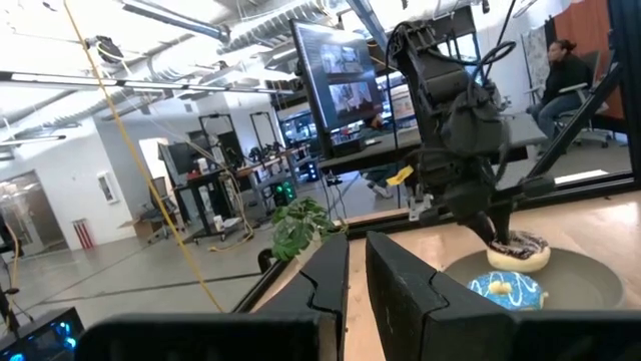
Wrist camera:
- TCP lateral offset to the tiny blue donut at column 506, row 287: 20.9 cm to the right
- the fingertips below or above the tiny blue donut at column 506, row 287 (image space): above
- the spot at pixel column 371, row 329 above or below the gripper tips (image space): below
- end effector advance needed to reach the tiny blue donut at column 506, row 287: 22.5 cm
